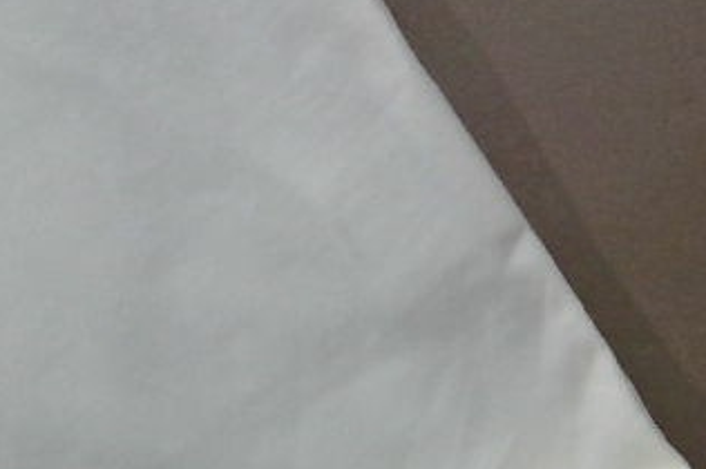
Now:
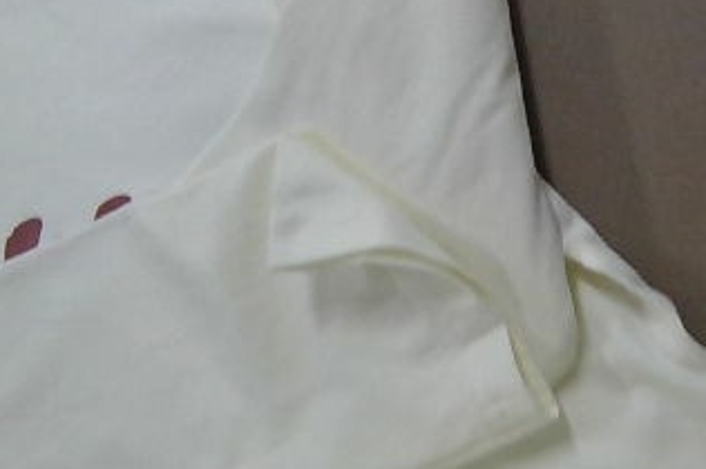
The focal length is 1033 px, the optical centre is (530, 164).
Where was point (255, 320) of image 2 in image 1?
out of view
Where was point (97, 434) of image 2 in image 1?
out of view
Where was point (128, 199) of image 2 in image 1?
out of view
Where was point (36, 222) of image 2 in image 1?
out of view
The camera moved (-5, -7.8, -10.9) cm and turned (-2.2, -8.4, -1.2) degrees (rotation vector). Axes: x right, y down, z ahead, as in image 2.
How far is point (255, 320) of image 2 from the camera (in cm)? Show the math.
Match in image 1: out of view, so can't triangulate
Estimated depth ≈ 35.4 cm
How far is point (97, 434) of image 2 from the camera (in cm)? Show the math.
Match in image 1: out of view, so can't triangulate
Estimated depth ≈ 37.1 cm
